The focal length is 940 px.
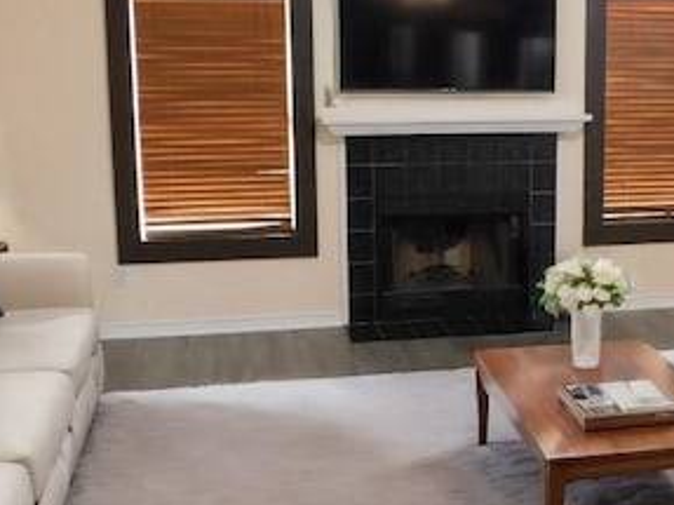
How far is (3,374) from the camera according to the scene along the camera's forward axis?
3.46 m

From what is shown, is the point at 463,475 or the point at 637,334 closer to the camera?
the point at 463,475

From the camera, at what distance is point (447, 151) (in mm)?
5331

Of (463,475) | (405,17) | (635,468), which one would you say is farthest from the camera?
(405,17)

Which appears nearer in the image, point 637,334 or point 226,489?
point 226,489

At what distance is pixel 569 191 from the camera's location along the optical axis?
555 centimetres

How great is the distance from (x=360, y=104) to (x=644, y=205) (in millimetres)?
1900

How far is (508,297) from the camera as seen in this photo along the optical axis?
5.54m

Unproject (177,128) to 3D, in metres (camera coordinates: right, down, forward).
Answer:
(-0.86, -0.69, 5.34)

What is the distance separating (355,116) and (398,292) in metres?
1.06

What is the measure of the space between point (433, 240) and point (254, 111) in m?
1.30

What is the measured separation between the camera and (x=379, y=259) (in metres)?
5.46

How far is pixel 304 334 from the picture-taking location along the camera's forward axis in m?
5.48

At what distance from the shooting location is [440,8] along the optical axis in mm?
5213

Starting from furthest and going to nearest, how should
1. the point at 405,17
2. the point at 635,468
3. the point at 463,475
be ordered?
the point at 405,17 > the point at 463,475 > the point at 635,468

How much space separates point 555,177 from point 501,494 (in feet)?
8.40

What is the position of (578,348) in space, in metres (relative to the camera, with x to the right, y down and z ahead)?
(0.94, 0.38, 3.57)

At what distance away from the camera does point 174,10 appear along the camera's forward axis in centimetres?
522

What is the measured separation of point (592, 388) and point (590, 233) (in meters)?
2.55

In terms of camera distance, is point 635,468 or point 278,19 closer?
point 635,468

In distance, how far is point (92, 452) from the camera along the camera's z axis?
3984mm

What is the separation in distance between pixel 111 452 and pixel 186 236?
1.73m

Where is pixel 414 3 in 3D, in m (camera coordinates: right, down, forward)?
(0.44, -1.40, 5.20)
